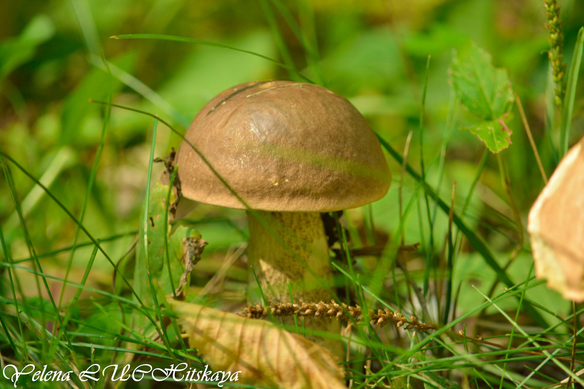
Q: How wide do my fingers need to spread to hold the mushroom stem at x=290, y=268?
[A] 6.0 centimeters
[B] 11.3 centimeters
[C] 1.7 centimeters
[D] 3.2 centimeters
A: [D] 3.2 centimeters
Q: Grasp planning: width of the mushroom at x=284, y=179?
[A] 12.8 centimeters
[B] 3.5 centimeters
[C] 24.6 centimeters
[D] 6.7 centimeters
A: [D] 6.7 centimeters
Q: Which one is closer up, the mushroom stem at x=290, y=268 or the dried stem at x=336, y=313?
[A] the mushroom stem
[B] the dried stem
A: [B] the dried stem
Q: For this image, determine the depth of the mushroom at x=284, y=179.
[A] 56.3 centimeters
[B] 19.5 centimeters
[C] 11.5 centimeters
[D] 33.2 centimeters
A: [B] 19.5 centimeters
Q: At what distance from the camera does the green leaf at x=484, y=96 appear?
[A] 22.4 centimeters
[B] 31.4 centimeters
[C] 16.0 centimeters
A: [A] 22.4 centimeters
